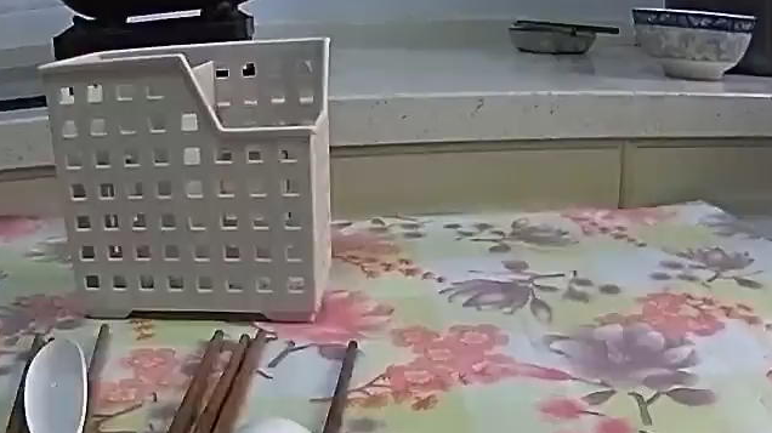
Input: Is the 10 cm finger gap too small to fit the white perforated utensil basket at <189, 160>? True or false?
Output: true
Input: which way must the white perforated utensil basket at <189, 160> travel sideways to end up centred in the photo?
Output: right
